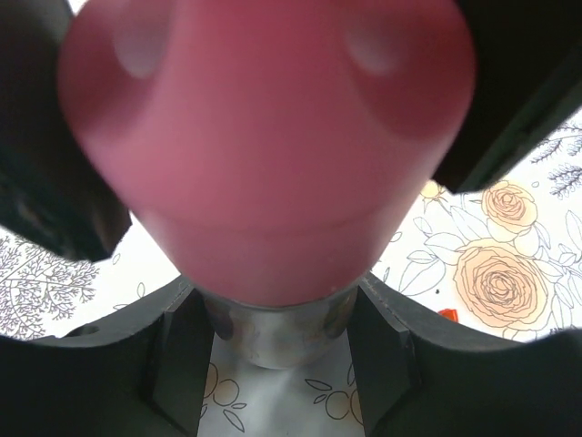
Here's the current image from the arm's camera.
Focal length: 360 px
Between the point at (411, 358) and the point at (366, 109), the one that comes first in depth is the point at (366, 109).
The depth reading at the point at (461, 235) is 16.1 centimeters.
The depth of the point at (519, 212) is 16.7 centimeters.
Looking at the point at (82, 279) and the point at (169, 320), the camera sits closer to the point at (169, 320).
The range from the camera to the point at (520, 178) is 17.5 centimeters.
